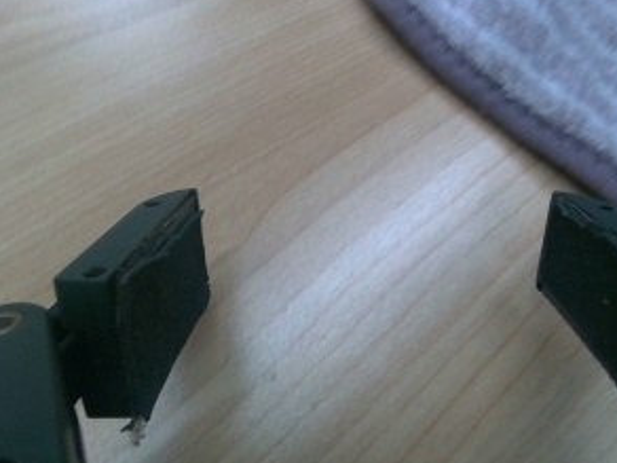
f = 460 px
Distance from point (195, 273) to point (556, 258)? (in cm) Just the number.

7.2

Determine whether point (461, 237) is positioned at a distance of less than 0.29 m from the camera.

Yep.

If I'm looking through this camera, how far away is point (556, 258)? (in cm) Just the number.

8.9

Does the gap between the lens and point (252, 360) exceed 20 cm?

Nope.

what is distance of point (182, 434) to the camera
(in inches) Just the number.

3.9

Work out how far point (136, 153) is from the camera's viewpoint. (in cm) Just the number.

12.9

